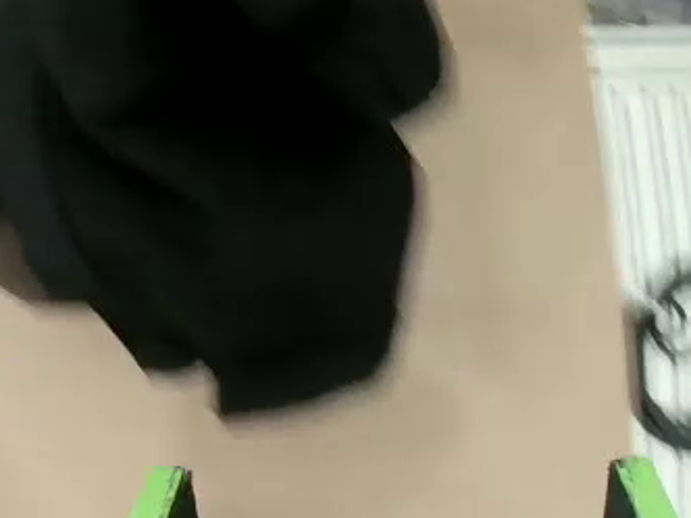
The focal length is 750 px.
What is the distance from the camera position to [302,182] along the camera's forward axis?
297mm

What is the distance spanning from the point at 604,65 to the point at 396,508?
0.422 metres

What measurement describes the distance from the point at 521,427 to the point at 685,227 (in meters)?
0.274

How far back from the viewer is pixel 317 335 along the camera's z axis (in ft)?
1.084

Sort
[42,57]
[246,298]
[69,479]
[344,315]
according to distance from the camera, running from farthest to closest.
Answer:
[69,479]
[344,315]
[246,298]
[42,57]

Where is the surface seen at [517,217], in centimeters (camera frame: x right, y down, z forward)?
(11.0, -2.7, 47.5)

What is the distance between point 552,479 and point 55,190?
0.355 meters

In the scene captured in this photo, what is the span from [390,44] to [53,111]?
0.433 feet

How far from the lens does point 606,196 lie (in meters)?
0.477

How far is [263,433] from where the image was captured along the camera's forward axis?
46.3 centimetres

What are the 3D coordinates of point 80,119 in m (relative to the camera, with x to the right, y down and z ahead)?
(-0.101, -0.052, 0.269)

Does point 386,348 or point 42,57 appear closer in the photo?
point 42,57

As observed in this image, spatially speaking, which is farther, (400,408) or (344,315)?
(400,408)

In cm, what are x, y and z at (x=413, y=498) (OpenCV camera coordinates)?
(4.2, 15.3, 46.3)

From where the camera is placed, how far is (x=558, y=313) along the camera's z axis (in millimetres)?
471

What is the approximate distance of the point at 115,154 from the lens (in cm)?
27.9

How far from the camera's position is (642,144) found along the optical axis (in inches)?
24.45

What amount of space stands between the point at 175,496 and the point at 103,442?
37.0 centimetres

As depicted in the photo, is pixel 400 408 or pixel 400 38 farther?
pixel 400 408

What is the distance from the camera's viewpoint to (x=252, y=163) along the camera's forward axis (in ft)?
0.956

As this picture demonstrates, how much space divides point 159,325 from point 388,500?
21.1cm

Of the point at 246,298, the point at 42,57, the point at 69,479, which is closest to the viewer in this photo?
the point at 42,57

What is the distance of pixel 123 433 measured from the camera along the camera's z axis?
0.460 metres
